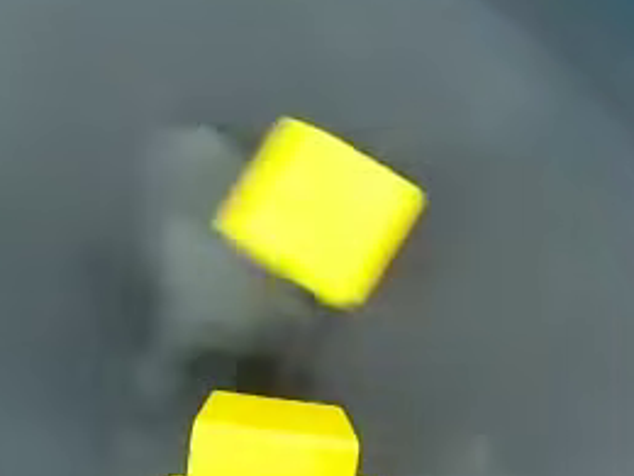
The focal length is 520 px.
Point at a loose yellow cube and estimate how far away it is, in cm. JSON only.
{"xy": [318, 211], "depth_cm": 10.7}
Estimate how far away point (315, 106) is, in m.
0.140
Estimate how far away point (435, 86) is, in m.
0.137
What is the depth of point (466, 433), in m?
0.129
